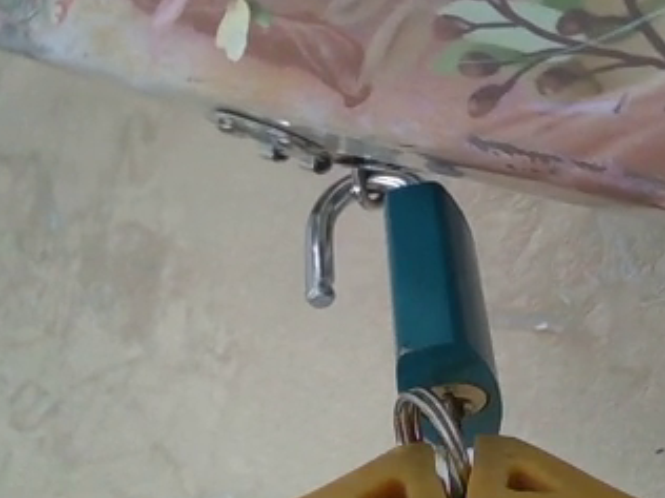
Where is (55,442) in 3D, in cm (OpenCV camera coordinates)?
(-10.5, 7.4, 34.3)

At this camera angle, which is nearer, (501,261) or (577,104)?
(577,104)

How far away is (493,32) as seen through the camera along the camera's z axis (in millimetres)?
79

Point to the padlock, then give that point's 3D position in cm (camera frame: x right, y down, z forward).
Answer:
(436, 299), at (1.2, 0.6, 9.6)

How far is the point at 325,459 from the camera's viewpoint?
0.712 feet

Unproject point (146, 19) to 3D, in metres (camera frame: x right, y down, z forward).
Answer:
(-0.028, -0.035, 0.130)

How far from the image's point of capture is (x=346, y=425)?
0.21 meters

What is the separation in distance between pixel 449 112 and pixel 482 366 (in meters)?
0.03

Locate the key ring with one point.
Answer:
(438, 421)

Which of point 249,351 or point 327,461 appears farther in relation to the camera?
point 249,351

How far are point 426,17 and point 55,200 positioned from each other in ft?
1.04

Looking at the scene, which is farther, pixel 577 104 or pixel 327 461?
pixel 327 461

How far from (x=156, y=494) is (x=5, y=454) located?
5.13 inches

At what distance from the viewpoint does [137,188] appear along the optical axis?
1.036 ft

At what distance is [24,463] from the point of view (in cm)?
36.4

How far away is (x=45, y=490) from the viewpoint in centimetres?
34.4

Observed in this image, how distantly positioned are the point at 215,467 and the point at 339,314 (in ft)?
0.23

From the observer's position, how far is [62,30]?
0.15 m

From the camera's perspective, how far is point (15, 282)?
1.302 ft
